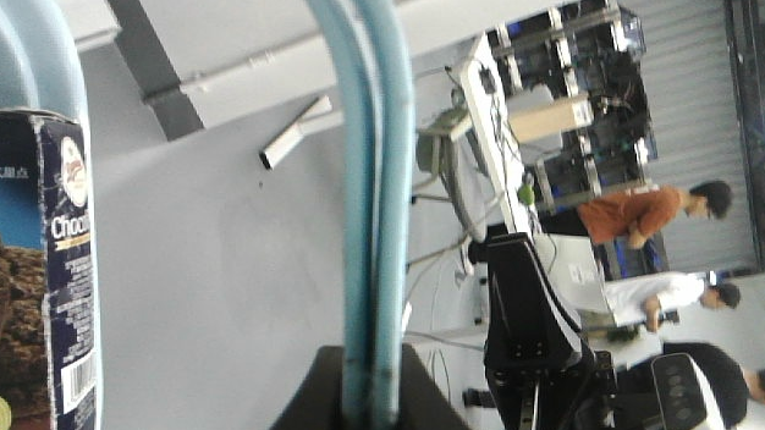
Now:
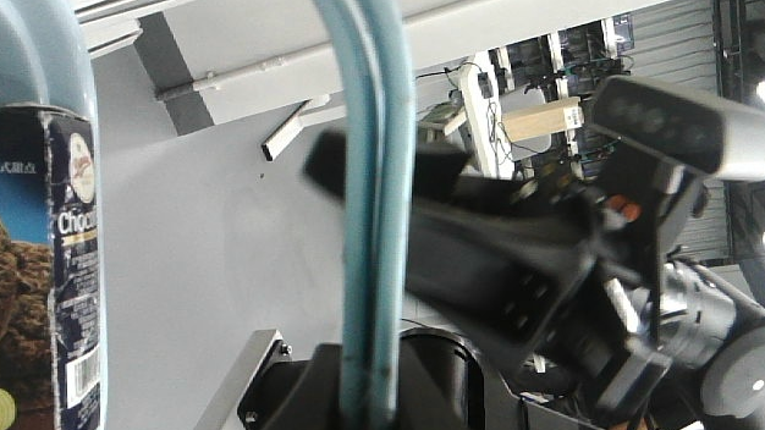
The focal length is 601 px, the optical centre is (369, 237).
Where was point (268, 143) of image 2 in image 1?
[266, 151]
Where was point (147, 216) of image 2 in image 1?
[134, 224]
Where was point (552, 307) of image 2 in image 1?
moved
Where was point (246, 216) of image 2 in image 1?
[244, 226]
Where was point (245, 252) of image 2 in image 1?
[243, 262]
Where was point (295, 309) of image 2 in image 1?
[299, 323]
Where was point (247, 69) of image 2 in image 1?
[235, 67]
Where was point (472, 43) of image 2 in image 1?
[468, 25]
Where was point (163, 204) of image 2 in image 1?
[152, 211]
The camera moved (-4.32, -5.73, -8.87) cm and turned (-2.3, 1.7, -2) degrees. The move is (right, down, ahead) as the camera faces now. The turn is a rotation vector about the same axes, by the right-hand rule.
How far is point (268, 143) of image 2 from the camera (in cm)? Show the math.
In image 1: (266, 151)
Lens distortion: small
With the camera's turn undone = (266, 151) rotated by (2.3, -1.7, 2) degrees = (250, 122)
Parallax in y = 122 - 143 = -21 px
Pixels from centre = 122 - 237 = -115 px
Depth = (focal length · move down - pixels from centre · move ahead) / parallax = (601 · (-5.73) - (-115) · (-8.87)) / (-21) = (-3443.73 - 1020.05) / (-21) = -4463.78 / (-21) = 212.6 cm
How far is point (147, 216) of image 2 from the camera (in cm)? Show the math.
In image 1: (134, 224)
Lens distortion: small
With the camera's turn undone = (134, 224) rotated by (2.3, -1.7, 2) degrees = (114, 191)
Parallax in x = 114 - 147 = -33 px
Pixels from centre = 114 - 369 = -255 px
Depth = (focal length · move right - pixels from centre · move ahead) / parallax = (601 · (-4.32) - (-255) · (-8.87)) / (-33) = (-2596.32 - 2261.85) / (-33) = -4858.17 / (-33) = 147.2 cm
